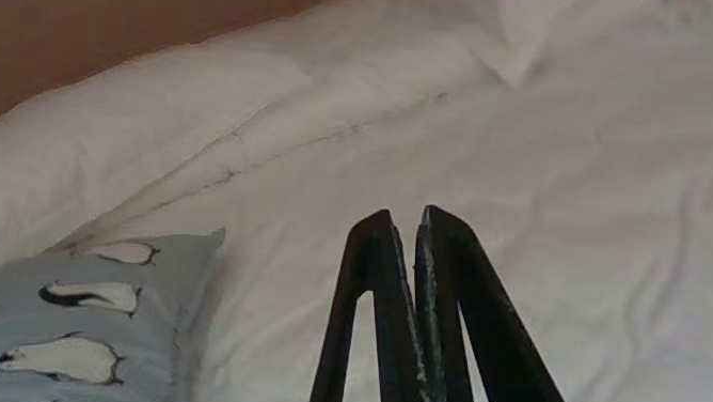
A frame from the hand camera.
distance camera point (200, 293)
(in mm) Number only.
905
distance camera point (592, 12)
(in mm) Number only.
1320
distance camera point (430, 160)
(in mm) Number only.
1153
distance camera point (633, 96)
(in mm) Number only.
1143
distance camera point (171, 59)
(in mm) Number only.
1365
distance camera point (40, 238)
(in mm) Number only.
1132
